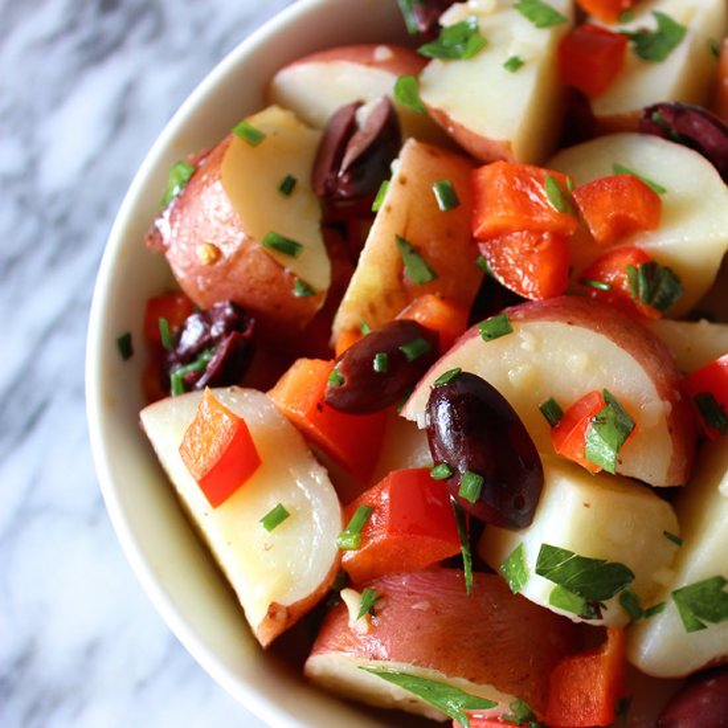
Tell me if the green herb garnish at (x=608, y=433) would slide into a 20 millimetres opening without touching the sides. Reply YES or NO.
YES.
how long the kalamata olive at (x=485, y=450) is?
Roughly 26 millimetres.
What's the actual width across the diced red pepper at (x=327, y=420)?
About 14 millimetres, judging by the image.
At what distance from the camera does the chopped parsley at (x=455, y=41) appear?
Estimated at 298 millimetres.
